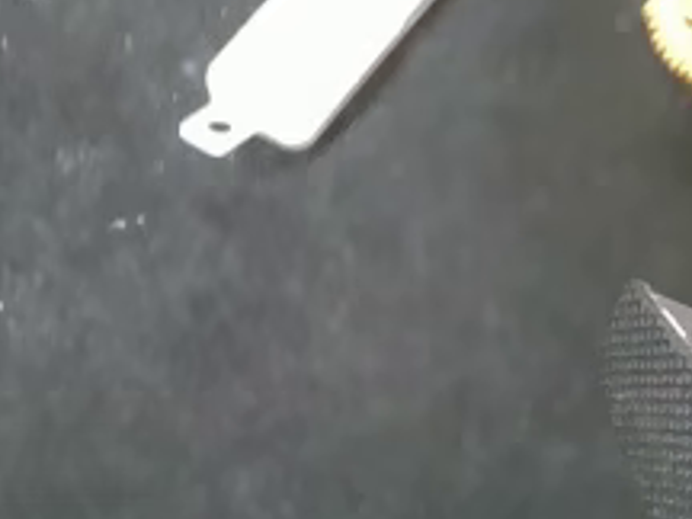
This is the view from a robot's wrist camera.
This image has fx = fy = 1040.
[request] Length of the straight line joining the spot at pixel (456,200) and the spot at pixel (434,379) in inches? Roughly is fine. Leave out the unit.
[reply] 2
[request] How far away from the viewer does the spot at pixel (456,200) sit in inches? Roughly is fine. Leave out the unit.
[reply] 11
[request] From the camera, how far is the spot at pixel (629,20) in inches? Roughly is fine. Leave out the unit.
[reply] 12
[request] What's the depth to the spot at pixel (315,8) in inches? Roughly is fine. Leave out the unit.
[reply] 13
[request] how far away is the spot at pixel (456,213) from the camera in this shot
(in inches) Roughly is fine. Leave out the unit.
[reply] 11
[request] is the spot at pixel (427,33) behind the spot at pixel (434,379) depth-wise
[reply] yes
[request] What's the length of the vector from the spot at pixel (456,213) to the spot at pixel (142,209) in inches? Roughly is fine. Leave out the unit.
[reply] 3
[request] depth of the spot at pixel (142,209)
(in inches) Roughly is fine. Leave out the unit.
[reply] 12
